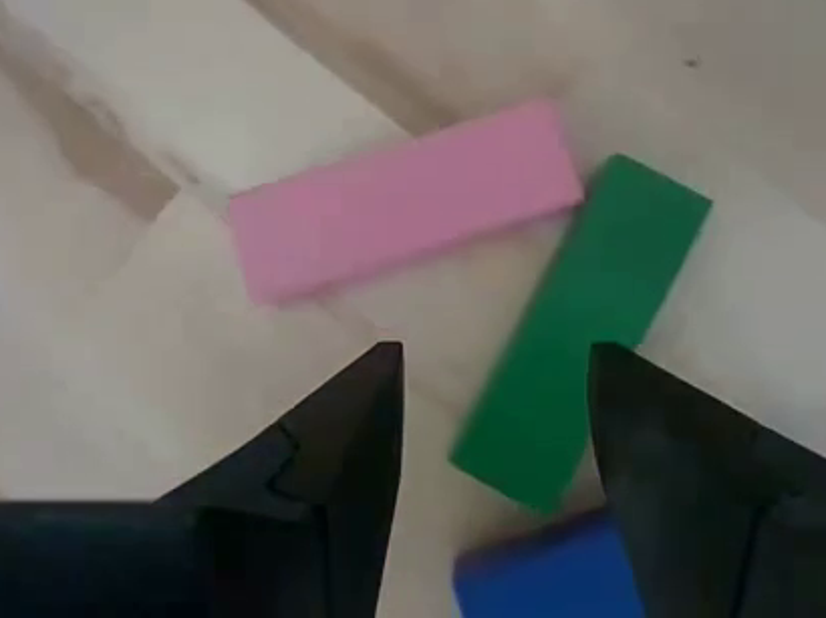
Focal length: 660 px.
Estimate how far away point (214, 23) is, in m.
0.158
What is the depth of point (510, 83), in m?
0.155
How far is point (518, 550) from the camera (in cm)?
14.0
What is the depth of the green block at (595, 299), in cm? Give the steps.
Actual size ≈ 7.5 cm
Endpoints: (497, 492), (659, 174)
Size in pixels = √((659 - 497)² + (492 - 174)²) = 357 px
Distance = focal length × actual size / size in pixels = 660 × 7.5 / 357 = 13.9 cm
